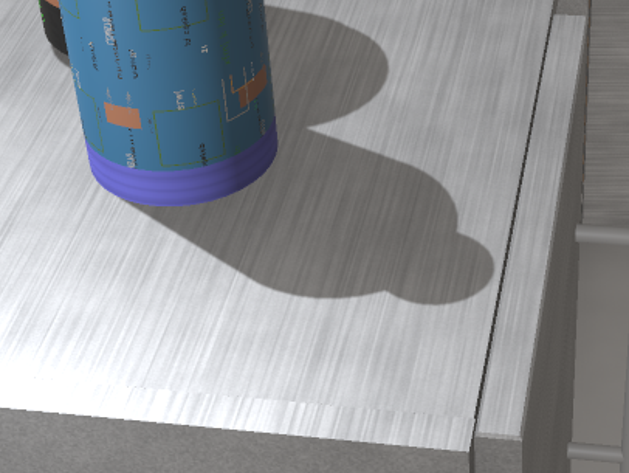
[request] Where along the depth axis is pixel (79, 417), counting from the camera? Round it.
[reply] Pixel (79, 417) sits about 49 centimeters away.
[request] Say the depth of pixel (544, 439). Round it.
[reply] About 58 centimeters.
[request] Of pixel (400, 456) and pixel (369, 134), which has the smaller depth?
[reply] That would be pixel (400, 456).
[request] Q: distance between pixel (400, 456) and pixel (618, 151)? Round it.
[reply] Around 55 centimeters, point to point.
[request] Of pixel (152, 27) and pixel (618, 151), which lies nearer to the camera?
[reply] Pixel (152, 27), it seems.
[request] distance from pixel (544, 439) to pixel (456, 272)? Round it.
[reply] Close to 8 centimeters.
